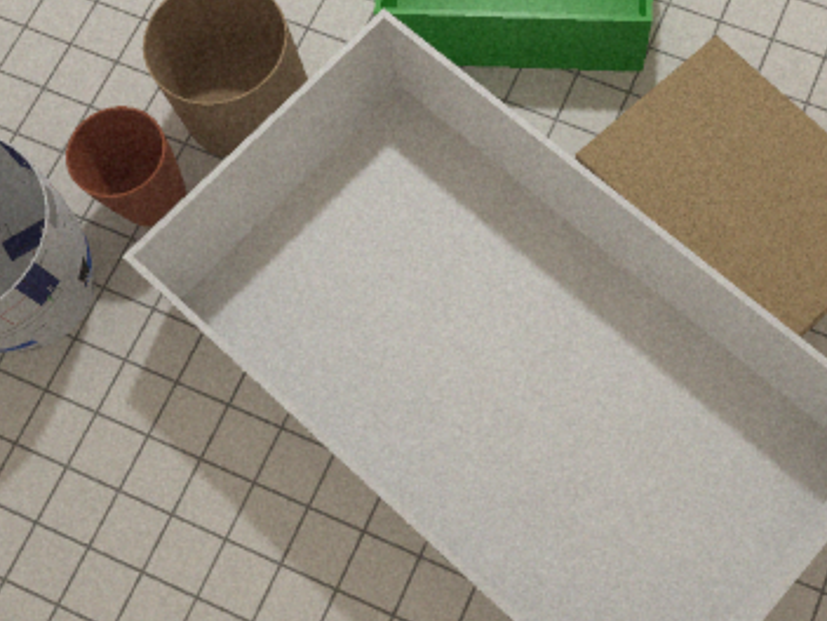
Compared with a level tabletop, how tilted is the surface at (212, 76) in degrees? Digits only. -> 1
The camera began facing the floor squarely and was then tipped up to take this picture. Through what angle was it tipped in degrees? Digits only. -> 21
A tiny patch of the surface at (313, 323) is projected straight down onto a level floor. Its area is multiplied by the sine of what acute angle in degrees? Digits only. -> 90
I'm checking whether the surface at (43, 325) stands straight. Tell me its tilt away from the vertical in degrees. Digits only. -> 10
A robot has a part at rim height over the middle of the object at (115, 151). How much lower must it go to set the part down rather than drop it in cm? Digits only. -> 4.4
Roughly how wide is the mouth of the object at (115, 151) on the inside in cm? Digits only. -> 4.6
